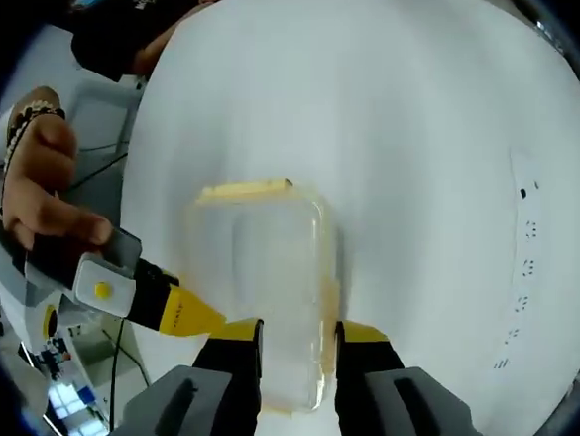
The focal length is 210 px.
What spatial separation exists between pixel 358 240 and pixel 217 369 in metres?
0.153

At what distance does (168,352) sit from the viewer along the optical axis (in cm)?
25.7

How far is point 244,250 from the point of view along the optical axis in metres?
0.206

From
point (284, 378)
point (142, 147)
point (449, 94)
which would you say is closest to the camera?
point (449, 94)

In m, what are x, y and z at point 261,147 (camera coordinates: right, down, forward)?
(-0.030, -0.074, 0.211)

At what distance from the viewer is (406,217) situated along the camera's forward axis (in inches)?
6.53

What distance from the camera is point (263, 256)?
20.0 centimetres

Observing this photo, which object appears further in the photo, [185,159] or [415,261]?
[185,159]

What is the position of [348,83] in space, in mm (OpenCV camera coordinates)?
(61, -143, 184)

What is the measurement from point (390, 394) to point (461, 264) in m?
0.171

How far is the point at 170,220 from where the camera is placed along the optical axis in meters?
0.250

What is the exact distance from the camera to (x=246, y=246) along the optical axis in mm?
205

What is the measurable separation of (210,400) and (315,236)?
0.160 meters

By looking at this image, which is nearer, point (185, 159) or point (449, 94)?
point (449, 94)

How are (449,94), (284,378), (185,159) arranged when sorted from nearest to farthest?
(449,94), (284,378), (185,159)

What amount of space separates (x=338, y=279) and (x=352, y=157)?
4.46 inches

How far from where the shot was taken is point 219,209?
0.708 feet

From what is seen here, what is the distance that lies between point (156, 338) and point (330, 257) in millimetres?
329

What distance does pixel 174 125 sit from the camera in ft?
0.849

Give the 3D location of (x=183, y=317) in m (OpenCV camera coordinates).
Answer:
(-0.060, 0.055, 0.097)

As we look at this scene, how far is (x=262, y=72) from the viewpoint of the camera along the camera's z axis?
0.712 feet

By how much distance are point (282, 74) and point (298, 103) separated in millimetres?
53

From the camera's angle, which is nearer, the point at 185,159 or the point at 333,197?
the point at 333,197
